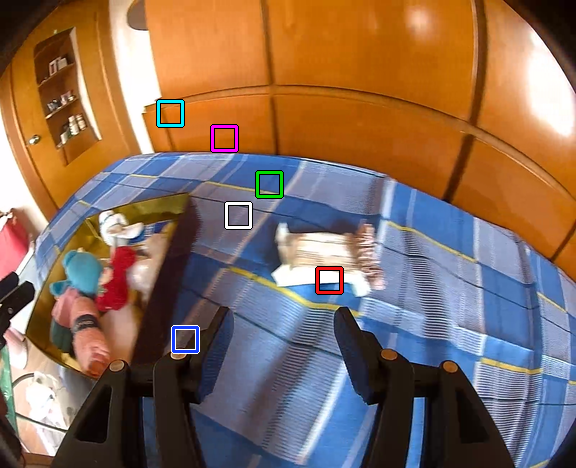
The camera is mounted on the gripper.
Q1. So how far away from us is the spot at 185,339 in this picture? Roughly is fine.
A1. Its depth is about 8 inches.

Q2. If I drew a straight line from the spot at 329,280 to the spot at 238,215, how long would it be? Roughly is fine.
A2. approx 7 inches

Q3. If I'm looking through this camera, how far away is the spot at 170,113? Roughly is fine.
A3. It's about 19 inches away.

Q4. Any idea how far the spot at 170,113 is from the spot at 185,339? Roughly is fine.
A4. Best guess: 24 inches.

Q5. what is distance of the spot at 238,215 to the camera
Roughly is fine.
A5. I'd say 13 inches.

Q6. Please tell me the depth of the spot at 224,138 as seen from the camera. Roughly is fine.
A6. 19 inches, roughly.

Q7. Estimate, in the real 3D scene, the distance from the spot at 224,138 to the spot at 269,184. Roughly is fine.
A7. About 9 inches, straight-line.

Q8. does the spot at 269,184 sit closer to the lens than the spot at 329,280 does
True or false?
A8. False.

